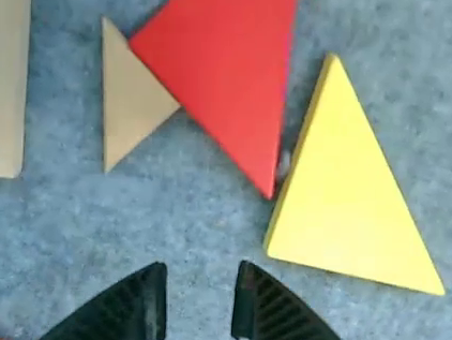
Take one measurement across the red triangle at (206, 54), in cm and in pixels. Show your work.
Actual span: about 4.9 cm
Edges: (130, 45), (289, 64)
Span in pixels = sqrt((289 - 130)^2 + (64 - 45)^2) = 160 px
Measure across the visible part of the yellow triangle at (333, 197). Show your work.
Actual span: about 4.6 cm
Edges: (266, 229), (391, 171)
Span in pixels = sqrt((391 - 266)^2 + (229 - 171)^2) = 138 px
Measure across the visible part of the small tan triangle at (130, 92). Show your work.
Actual span: about 2.0 cm
Edges: (103, 93), (168, 92)
Span in pixels = sqrt((168 - 103)^2 + (93 - 92)^2) = 65 px
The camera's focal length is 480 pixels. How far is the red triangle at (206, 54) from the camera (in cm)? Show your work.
Depth = focal length * actual span / span in pixels = 480 * 4.9 / 160 = 14.7 cm
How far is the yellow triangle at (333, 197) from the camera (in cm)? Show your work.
Depth = focal length * actual span / span in pixels = 480 * 4.6 / 138 = 16.0 cm
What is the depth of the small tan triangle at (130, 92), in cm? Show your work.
Depth = focal length * actual span / span in pixels = 480 * 2.0 / 65 = 14.8 cm
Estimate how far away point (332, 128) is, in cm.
15.5
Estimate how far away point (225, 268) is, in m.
0.18
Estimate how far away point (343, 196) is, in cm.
16.3
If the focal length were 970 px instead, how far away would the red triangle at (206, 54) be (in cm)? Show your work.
Depth = focal length * actual span / span in pixels = 970 * 4.9 / 160 = 29.7 cm
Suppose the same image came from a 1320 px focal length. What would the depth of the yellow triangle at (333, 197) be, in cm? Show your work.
Depth = focal length * actual span / span in pixels = 1320 * 4.6 / 138 = 44.0 cm
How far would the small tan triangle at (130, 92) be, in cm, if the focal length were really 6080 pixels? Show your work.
Depth = focal length * actual span / span in pixels = 6080 * 2.0 / 65 = 187.1 cm
